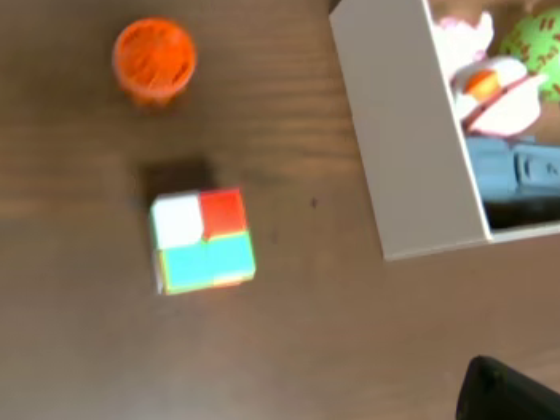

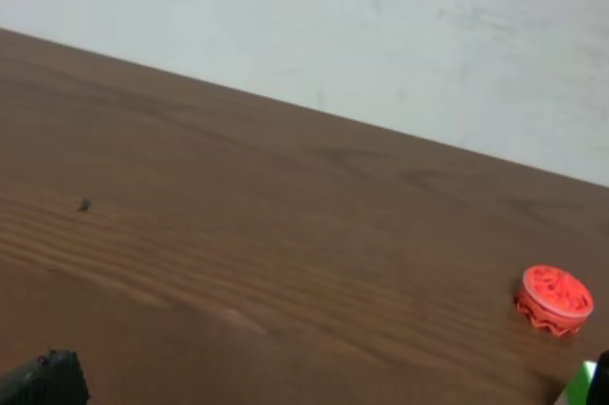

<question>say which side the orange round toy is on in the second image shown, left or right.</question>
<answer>Right.</answer>
